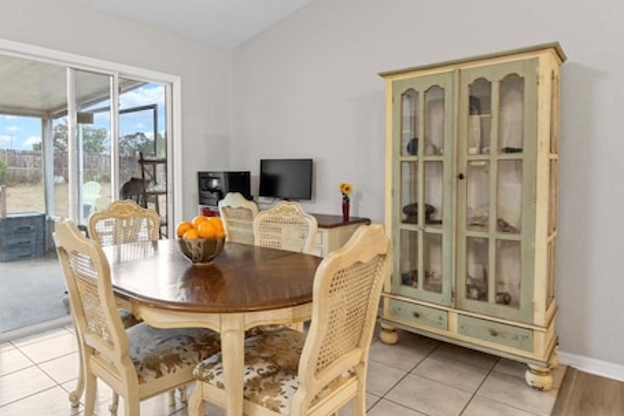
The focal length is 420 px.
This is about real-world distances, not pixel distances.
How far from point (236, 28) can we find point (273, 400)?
348 cm

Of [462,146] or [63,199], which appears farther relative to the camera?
[63,199]

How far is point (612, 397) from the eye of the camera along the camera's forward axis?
8.08ft

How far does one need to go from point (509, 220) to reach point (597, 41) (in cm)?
118

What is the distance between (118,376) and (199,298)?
481 mm

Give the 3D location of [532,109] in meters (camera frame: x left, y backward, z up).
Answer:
(-1.20, -2.40, 0.55)

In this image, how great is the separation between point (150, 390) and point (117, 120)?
259cm

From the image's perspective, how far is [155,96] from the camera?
3.80 meters

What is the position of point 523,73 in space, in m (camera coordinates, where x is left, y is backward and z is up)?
(-1.16, -2.41, 0.75)

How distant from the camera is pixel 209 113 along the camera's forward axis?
4.17 meters

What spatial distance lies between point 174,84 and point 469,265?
297cm

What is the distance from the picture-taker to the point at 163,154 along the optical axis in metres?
3.89

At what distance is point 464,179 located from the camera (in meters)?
2.66

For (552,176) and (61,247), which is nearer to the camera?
(61,247)

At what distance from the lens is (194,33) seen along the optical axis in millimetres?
3829

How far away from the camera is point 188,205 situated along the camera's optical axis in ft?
13.1

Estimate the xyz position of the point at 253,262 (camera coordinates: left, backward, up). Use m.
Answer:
(0.29, -2.02, -0.26)

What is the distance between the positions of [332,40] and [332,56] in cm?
14

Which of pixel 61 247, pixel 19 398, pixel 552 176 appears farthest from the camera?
pixel 552 176

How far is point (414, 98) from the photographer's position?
2.81 meters

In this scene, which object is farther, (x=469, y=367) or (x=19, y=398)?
(x=469, y=367)

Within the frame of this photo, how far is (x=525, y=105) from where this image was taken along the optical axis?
2420 mm

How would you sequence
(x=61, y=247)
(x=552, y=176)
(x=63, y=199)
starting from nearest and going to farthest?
(x=61, y=247), (x=552, y=176), (x=63, y=199)
